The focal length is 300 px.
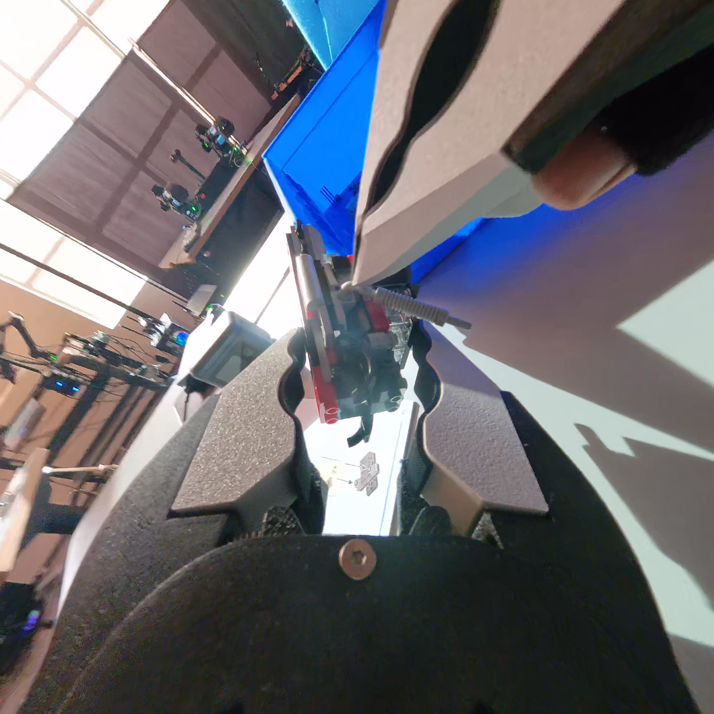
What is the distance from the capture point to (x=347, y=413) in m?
0.11

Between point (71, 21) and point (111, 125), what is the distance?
0.86m

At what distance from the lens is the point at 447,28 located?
0.07m

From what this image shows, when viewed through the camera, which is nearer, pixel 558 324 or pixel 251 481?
pixel 251 481

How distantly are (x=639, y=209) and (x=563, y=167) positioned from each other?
12.7 cm

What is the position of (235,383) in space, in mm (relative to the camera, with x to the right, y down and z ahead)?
(-39, 9, 96)

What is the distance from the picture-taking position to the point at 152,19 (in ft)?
9.27

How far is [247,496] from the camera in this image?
6.4cm

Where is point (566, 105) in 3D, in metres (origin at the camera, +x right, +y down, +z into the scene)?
(0.037, -0.045, 0.053)

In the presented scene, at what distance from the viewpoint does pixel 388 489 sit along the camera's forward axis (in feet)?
0.57

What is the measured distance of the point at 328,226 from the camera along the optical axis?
285 mm

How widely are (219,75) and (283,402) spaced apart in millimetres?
4403

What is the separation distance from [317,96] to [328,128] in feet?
0.11

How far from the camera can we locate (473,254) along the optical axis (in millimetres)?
217

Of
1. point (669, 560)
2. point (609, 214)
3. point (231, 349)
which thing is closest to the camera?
point (669, 560)

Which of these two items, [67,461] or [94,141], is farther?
[67,461]

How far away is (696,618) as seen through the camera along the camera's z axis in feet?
0.30
